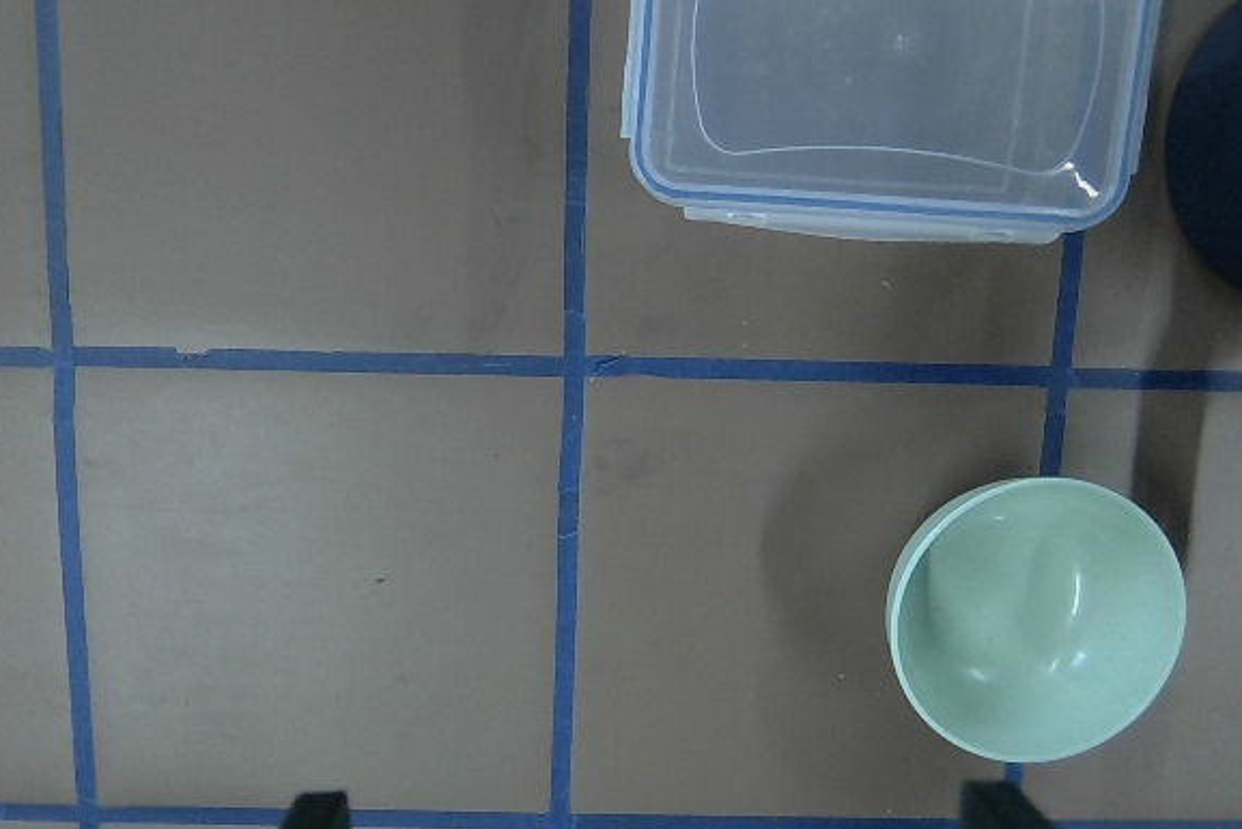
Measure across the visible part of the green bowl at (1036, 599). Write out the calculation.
True size ≈ 13.1 cm
Edge pixels: (1036, 479), (1036, 761)
Size in the image = 761 - 479 = 282 px
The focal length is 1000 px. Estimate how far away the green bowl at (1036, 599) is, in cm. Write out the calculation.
Distance = focal length * true size / size in the image = 1000 * 13.1 / 282 = 46.5 cm
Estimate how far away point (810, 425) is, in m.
0.488
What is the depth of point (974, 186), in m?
0.399
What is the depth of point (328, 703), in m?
0.510
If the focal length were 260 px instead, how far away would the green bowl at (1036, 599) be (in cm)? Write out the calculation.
Distance = focal length * true size / size in the image = 260 * 13.1 / 282 = 12.1 cm
